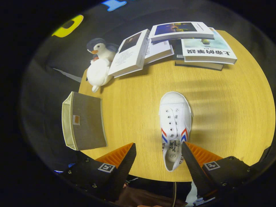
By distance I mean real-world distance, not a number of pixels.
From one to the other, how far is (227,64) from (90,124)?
60.5cm

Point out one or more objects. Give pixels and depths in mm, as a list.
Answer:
- white shoe (175,127): 216 mm
- counter (224,115): 185 mm
- storage box (84,122): 341 mm

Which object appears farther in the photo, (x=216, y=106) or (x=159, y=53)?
(x=159, y=53)

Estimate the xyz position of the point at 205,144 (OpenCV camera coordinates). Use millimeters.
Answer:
(191, 140, 201)

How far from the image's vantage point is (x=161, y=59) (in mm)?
336

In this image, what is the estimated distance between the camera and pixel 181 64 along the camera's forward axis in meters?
0.283

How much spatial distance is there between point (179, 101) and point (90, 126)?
36.4 centimetres

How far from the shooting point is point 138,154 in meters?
0.313

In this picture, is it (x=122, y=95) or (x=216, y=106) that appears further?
(x=122, y=95)

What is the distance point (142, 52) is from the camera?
0.297m

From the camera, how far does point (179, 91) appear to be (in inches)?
10.83

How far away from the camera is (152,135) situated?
0.300 meters

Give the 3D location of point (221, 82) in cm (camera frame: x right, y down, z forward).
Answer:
(25.5, -8.1, 20.2)

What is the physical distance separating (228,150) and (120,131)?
41.2 cm

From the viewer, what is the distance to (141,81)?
364 mm

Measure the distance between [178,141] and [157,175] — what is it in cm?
21.5

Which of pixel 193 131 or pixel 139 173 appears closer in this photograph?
pixel 193 131

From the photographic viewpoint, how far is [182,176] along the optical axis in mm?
207
